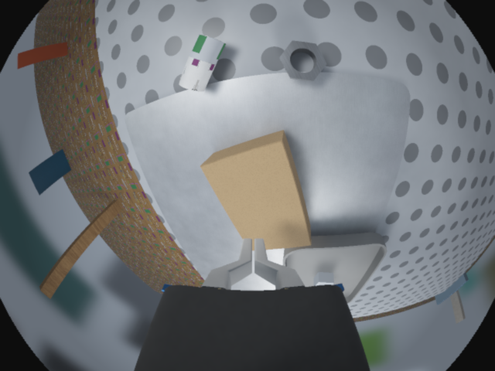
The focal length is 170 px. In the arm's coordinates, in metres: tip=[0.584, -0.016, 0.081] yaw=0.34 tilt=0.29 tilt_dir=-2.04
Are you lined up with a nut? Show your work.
Nut: pixel (303, 49)
Spot straight below the gripper: (262, 209)
Gap right in the image ≈ 0.027 m
Gap up in the image ≈ 0.145 m
Image right, in the arm's axes = (cos(yaw), sin(yaw)) = (cos(0.34), sin(0.34)) = (0.943, 0.333)
Image up, in the arm's axes = (-sin(yaw), cos(yaw)) = (-0.333, 0.943)
Move = gap right × image right + gap up × image up = 0.027 × (0.943, 0.333) + 0.145 × (-0.333, 0.943) = (-0.023, 0.146) m
Goal = tip + move = (0.584, -0.016) + (-0.023, 0.146) = (0.561, 0.130) m
Distance to move = √((-0.023)² + 0.146²) = 0.148 m
Lined up (within 0.02 m)? 0.148 ≥ 0.02, so no
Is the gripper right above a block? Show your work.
Block: pixel (323, 278)
Spot straight below the gripper: (262, 209)
Gap right in the image ≈ 0.115 m
Gap up in the image ≈ -0.167 m
Image right, in the arm's axes = (cos(yaw), sin(yaw)) = (cos(0.34), sin(0.34)) = (0.943, 0.333)
Image up, in the arm's axes = (-sin(yaw), cos(yaw)) = (-0.333, 0.943)
Move = gap right × image right + gap up × image up = 0.115 × (0.943, 0.333) + (-0.167) × (-0.333, 0.943) = (0.164, -0.119) m
Goal = tip + move = (0.584, -0.016) + (0.164, -0.119) = (0.748, -0.135) m
Distance to move = √(0.164² + (-0.119)²) = 0.203 m
Lined up (within 0.02 m)? 0.203 ≥ 0.02, so no
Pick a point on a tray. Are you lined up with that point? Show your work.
Tray: pixel (339, 261)
Spot straight below the gripper: (262, 209)
Gap right in the image ≈ 0.131 m
Gap up in the image ≈ -0.127 m
Image right, in the arm's axes = (cos(yaw), sin(yaw)) = (cos(0.34), sin(0.34)) = (0.943, 0.333)
Image up, in the arm's axes = (-sin(yaw), cos(yaw)) = (-0.333, 0.943)
Move = gap right × image right + gap up × image up = 0.131 × (0.943, 0.333) + (-0.127) × (-0.333, 0.943) = (0.166, -0.076) m
Goal = tip + move = (0.584, -0.016) + (0.166, -0.076) = (0.750, -0.092) m
Distance to move = √(0.166² + (-0.076)²) = 0.183 m
Lined up (within 0.02 m)? 0.183 ≥ 0.02, so no
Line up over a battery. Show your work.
Battery: pixel (201, 62)
Spot straight below the gripper: (262, 209)
Gap right in the image ≈ -0.054 m
Gap up in the image ≈ 0.135 m
Image right, in the arm's axes = (cos(yaw), sin(yaw)) = (cos(0.34), sin(0.34)) = (0.943, 0.333)
Image up, in the arm's axes = (-sin(yaw), cos(yaw)) = (-0.333, 0.943)
Move = gap right × image right + gap up × image up = -0.054 × (0.943, 0.333) + 0.135 × (-0.333, 0.943) = (-0.096, 0.109) m
Goal = tip + move = (0.584, -0.016) + (-0.096, 0.109) = (0.488, 0.093) m
Distance to move = √((-0.096)² + 0.109²) = 0.145 m
Lined up already (within 0.02 m)? 0.145 ≥ 0.02, so no
